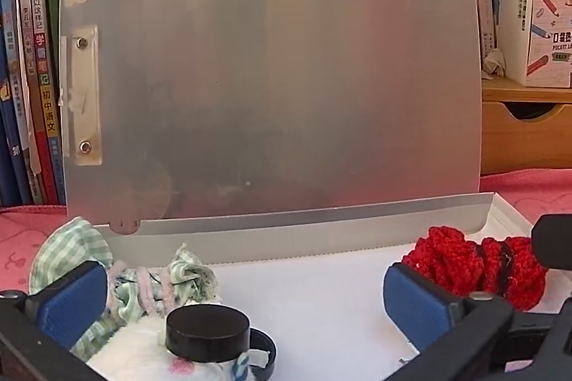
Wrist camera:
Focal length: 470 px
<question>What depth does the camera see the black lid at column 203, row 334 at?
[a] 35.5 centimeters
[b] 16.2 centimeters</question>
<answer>b</answer>
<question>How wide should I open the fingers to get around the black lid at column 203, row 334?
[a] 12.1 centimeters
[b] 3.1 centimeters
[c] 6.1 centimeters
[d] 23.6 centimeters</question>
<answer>b</answer>
